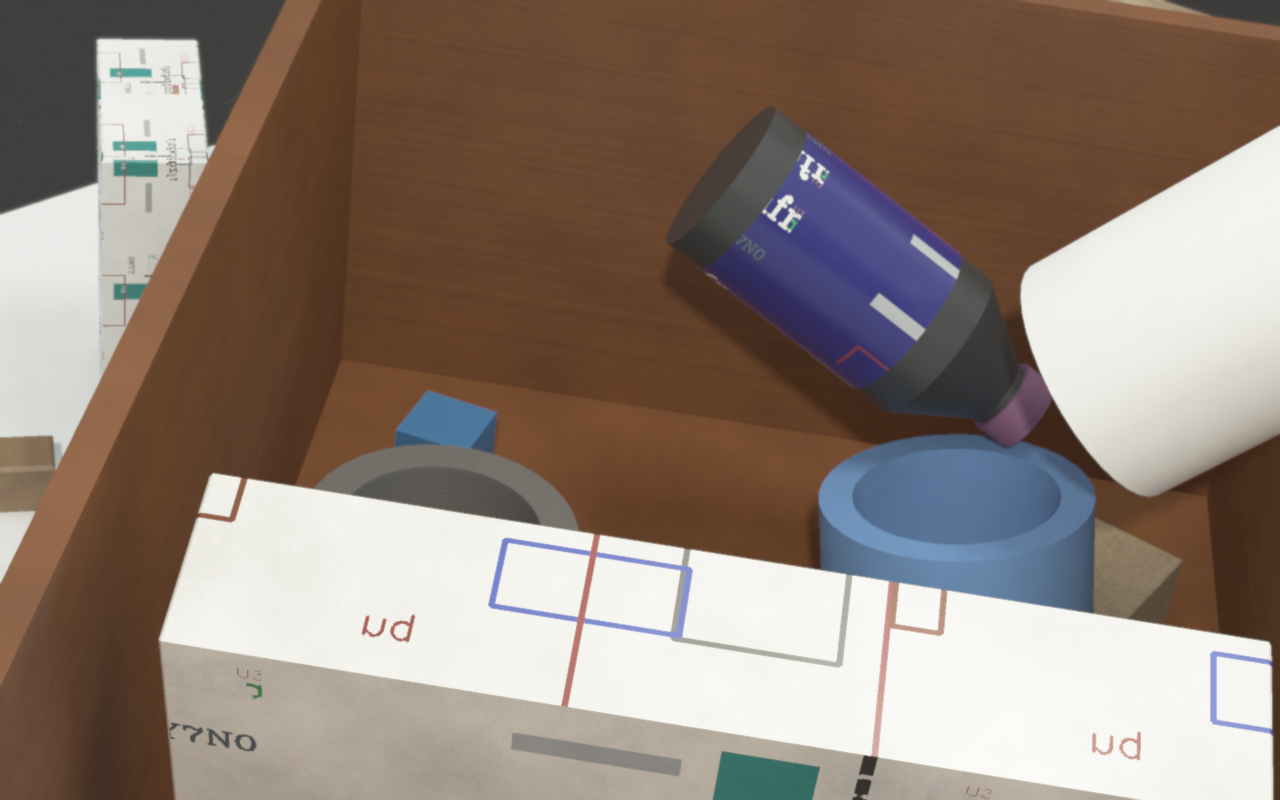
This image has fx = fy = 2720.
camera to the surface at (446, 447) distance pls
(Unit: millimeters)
1054 mm

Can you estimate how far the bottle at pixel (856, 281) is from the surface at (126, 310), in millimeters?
285 mm

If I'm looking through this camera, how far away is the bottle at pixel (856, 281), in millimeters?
977 mm

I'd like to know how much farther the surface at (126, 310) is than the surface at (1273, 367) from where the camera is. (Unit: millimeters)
172 mm

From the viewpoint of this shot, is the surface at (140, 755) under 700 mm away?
no

